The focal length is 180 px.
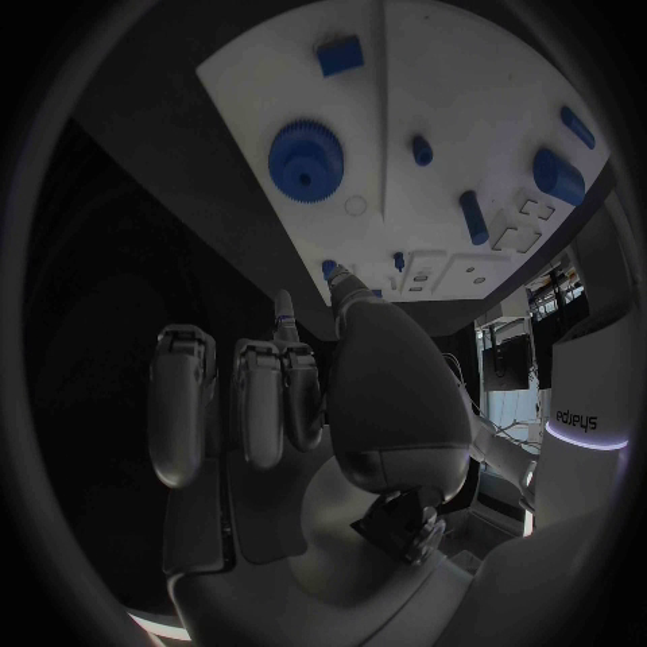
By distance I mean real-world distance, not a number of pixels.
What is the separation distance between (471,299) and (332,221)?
38.4 centimetres

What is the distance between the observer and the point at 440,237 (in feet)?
0.622

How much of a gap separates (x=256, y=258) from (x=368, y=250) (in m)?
0.164

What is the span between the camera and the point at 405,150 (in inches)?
3.89

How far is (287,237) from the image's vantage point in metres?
0.223

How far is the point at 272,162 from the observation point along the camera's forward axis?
4.55 inches

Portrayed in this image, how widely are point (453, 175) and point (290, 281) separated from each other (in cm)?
27.4

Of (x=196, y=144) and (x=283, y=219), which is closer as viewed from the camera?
(x=196, y=144)

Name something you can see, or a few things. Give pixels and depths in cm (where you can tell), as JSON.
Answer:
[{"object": "blue block", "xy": [339, 55]}, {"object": "gear", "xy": [306, 161], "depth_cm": 10.9}]

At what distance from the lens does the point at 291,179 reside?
4.85 inches

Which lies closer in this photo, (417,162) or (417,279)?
(417,162)

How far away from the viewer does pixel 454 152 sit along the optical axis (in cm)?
8.9

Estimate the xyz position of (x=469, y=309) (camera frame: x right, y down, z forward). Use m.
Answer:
(0.411, -0.028, 0.393)

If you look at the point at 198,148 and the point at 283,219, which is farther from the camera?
the point at 283,219

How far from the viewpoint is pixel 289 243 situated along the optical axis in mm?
232

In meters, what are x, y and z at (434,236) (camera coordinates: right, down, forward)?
(0.144, -0.086, 0.190)

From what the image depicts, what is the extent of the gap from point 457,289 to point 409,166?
0.267 meters

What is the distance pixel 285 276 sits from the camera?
0.309 meters
